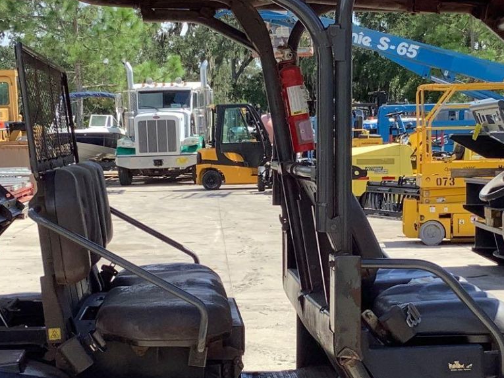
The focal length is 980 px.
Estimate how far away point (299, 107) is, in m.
4.020
